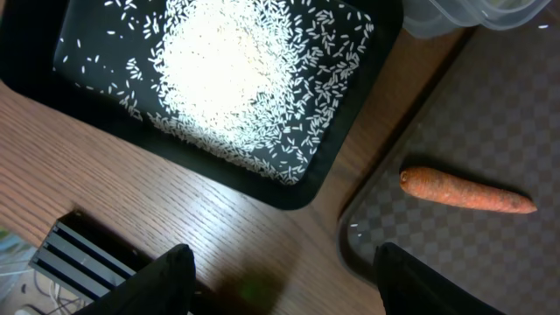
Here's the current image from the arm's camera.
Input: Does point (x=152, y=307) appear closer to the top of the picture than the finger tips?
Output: No.
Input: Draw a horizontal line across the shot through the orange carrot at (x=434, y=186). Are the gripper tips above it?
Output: No.
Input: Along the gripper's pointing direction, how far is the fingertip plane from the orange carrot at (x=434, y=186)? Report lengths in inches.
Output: 5.3 in.
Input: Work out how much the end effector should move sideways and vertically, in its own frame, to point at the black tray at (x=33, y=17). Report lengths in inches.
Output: The gripper should go 7.8 in left and 2.9 in up.
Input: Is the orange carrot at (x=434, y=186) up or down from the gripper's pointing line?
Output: Move the gripper down.
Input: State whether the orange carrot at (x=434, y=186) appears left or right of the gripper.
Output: Looks like right.
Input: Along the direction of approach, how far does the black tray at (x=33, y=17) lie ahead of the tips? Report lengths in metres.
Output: Around 0.179 m forward.
